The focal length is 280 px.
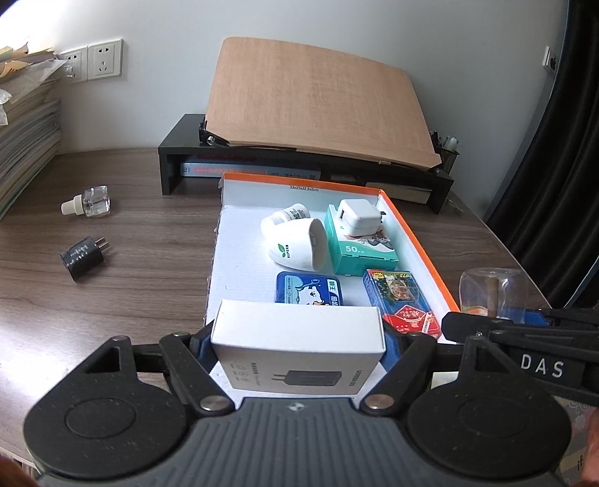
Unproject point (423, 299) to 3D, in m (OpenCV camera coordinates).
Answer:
(0.132, 0.045, 0.271)

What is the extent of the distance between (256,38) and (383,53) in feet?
0.86

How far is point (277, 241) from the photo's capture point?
0.904 feet

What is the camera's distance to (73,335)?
0.600ft

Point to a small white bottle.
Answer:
(296, 214)

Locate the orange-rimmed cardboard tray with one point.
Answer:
[240, 262]

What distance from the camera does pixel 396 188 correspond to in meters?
0.46

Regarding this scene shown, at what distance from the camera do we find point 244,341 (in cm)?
10.7

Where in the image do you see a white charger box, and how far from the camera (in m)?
(300,348), 0.105 m

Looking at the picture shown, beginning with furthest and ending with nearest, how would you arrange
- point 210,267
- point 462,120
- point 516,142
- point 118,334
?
point 516,142 > point 462,120 > point 210,267 > point 118,334

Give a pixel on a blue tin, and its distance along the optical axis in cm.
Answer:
(309, 289), 23.8 cm

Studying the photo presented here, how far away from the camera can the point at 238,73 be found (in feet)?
1.23

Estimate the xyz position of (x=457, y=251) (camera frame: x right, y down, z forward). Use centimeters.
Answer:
(25.4, -0.8, 39.7)

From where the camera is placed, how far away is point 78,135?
0.44m

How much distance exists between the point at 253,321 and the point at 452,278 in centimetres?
32.4

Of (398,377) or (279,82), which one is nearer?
(398,377)

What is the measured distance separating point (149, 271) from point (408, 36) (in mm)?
641

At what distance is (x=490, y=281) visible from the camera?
0.13 metres

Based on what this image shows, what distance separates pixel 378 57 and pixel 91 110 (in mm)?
620

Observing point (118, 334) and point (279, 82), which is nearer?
point (118, 334)

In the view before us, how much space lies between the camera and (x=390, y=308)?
25.4cm

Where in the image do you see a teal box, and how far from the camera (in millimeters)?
(356, 251), 290 millimeters

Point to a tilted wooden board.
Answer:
(318, 101)
